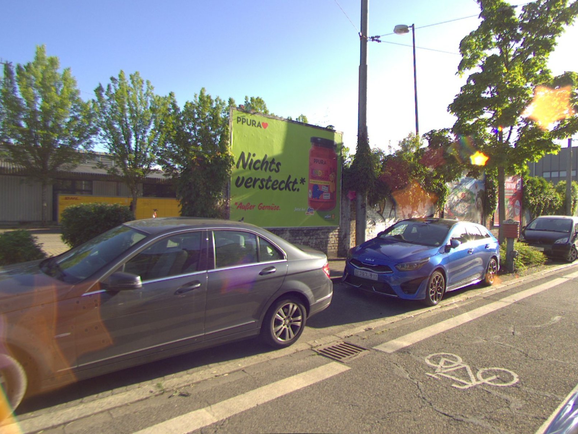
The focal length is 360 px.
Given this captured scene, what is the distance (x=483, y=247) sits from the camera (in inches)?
295

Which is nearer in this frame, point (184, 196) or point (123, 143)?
point (184, 196)

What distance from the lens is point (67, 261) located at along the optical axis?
3.57m

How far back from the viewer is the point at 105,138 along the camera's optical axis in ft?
81.2

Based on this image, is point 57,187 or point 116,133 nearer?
point 116,133

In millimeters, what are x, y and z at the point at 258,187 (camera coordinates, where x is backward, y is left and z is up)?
(-8561, 717, 684)

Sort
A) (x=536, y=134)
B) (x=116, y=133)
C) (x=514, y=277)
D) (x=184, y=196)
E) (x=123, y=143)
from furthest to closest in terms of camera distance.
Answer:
1. (x=123, y=143)
2. (x=116, y=133)
3. (x=536, y=134)
4. (x=514, y=277)
5. (x=184, y=196)

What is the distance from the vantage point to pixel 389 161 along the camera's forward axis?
12.3 m

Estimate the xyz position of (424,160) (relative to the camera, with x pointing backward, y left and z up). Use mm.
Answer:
(-11478, -4401, 1768)

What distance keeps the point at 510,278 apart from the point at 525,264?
1.88 metres

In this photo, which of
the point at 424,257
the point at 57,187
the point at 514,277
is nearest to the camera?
the point at 424,257

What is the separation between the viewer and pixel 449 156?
10.2m

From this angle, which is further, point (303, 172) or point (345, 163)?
point (345, 163)

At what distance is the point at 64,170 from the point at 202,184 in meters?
19.1

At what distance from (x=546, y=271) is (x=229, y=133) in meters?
9.30

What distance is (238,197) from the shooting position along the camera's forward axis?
27.0 feet

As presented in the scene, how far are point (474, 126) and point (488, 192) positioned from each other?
5.19m

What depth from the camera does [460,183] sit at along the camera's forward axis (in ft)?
47.7

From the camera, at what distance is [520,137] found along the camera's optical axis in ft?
34.6

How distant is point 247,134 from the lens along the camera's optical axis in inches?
326

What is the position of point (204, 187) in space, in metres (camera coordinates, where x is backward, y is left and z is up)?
(-7.54, 1.76, 0.59)

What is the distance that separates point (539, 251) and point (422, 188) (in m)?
4.00

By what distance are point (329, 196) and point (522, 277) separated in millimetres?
5189
